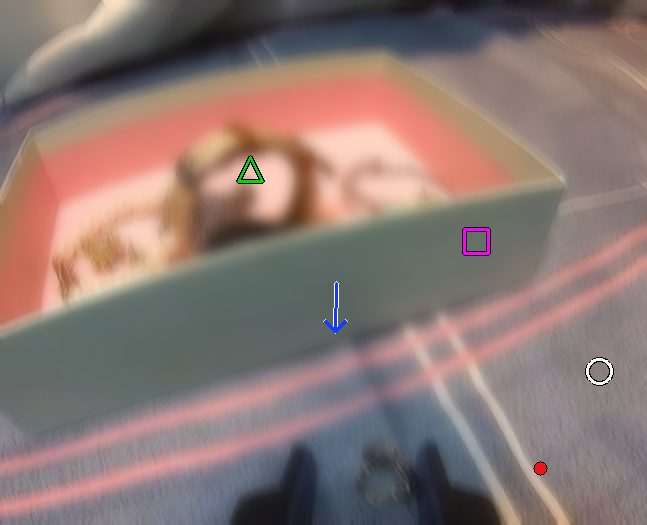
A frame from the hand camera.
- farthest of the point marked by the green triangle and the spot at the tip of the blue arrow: The point marked by the green triangle
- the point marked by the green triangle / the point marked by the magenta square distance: 5.3 in
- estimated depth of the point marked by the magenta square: 5.5 in
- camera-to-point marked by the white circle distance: 5.2 in
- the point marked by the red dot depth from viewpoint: 4.5 in
